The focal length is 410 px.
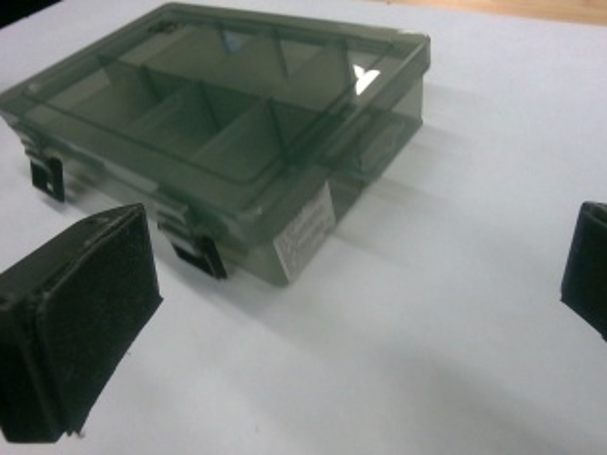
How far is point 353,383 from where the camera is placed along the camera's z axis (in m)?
0.141

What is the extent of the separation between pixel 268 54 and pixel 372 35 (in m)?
0.062

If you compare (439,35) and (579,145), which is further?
(439,35)

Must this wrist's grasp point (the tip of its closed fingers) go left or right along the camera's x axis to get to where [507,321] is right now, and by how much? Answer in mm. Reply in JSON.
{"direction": "right", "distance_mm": 57}

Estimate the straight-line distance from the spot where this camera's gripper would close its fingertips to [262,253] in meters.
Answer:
0.057

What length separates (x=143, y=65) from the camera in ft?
0.793

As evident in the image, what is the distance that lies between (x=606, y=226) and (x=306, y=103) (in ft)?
0.444

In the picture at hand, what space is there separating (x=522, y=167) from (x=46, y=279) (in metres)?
0.194

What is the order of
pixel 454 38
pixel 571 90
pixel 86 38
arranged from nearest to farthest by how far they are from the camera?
pixel 571 90
pixel 454 38
pixel 86 38

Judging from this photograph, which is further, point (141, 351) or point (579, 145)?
point (579, 145)

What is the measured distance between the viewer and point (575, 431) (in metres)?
0.117

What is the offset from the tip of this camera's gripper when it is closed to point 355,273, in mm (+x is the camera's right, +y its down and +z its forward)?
(6, 13, 58)

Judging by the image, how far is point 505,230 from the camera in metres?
0.168

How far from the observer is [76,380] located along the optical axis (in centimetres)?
6.6

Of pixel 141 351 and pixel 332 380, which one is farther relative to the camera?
pixel 141 351

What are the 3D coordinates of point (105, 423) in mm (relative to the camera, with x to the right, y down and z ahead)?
(-70, 70, 150)

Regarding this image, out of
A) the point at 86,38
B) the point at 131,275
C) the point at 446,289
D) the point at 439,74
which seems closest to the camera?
the point at 131,275

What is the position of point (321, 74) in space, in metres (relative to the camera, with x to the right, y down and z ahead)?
(0.009, -0.074, 0.199)

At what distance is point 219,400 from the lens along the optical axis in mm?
147

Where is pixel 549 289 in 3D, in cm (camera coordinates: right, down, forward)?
(9.2, 2.3, 14.7)

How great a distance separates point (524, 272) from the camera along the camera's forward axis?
0.506 ft

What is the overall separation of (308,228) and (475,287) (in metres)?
0.069

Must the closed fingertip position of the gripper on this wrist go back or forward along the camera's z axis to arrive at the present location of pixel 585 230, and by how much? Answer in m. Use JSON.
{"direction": "back", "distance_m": 0.033}

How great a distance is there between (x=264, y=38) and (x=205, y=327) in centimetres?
16.8

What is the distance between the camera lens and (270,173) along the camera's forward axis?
0.494 feet

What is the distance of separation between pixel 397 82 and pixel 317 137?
5.1cm

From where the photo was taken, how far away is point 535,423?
0.395 feet
